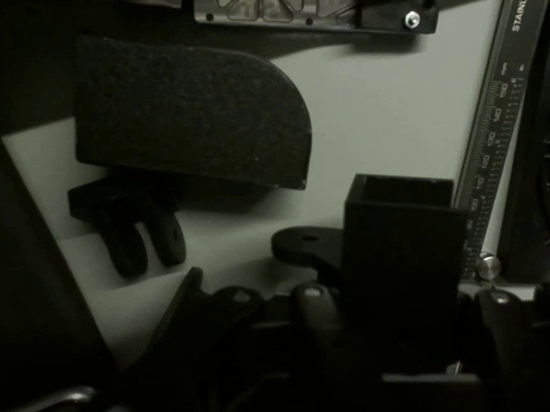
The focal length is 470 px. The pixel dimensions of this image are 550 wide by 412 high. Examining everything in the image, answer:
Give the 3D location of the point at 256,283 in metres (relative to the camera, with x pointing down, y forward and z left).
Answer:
(0.038, 0.229, 0.009)

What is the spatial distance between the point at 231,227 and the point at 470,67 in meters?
0.126

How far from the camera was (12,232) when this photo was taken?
0.634 feet

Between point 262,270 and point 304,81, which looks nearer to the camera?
point 304,81

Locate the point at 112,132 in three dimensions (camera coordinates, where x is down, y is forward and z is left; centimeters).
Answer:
(-2.5, 15.9, 5.6)

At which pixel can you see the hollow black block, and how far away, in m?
[401, 250], 0.130 m

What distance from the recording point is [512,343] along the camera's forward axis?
9.8 centimetres

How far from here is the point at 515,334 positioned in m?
0.102

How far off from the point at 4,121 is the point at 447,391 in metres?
0.200

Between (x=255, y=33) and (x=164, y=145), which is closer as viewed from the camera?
(x=164, y=145)

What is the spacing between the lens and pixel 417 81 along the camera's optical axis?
0.661ft

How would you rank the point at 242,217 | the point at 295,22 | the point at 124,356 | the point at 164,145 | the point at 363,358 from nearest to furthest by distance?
the point at 363,358, the point at 164,145, the point at 295,22, the point at 242,217, the point at 124,356

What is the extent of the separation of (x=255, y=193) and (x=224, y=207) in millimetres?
16

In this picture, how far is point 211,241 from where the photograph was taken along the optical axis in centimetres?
22.1

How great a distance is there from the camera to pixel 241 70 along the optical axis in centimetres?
15.6

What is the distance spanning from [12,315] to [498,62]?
0.234 m

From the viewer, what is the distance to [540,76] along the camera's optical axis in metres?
0.196

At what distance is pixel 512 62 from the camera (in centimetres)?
19.6
